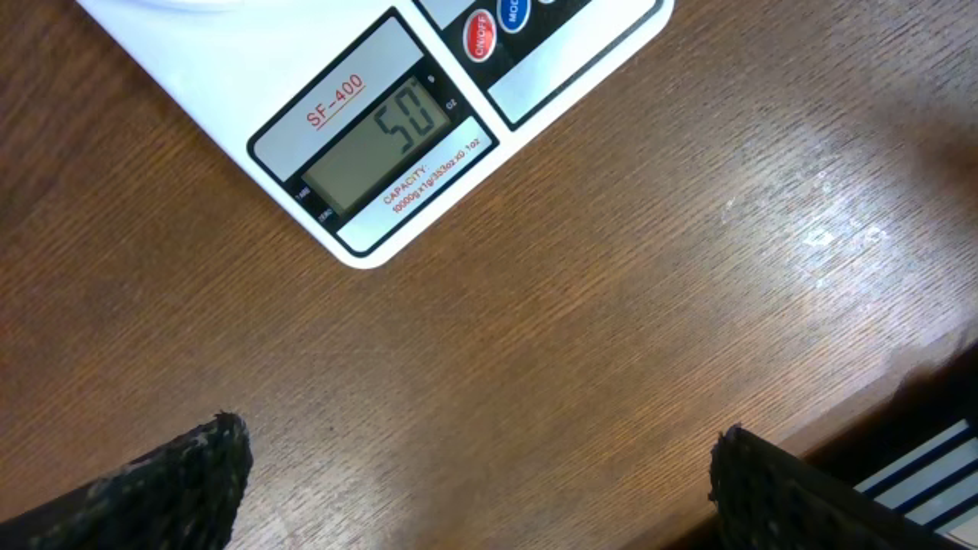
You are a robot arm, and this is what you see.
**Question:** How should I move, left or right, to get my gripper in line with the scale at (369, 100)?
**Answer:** Left

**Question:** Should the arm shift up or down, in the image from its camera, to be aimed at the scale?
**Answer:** Up

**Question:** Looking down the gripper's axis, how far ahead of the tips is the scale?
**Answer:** About 0.104 m

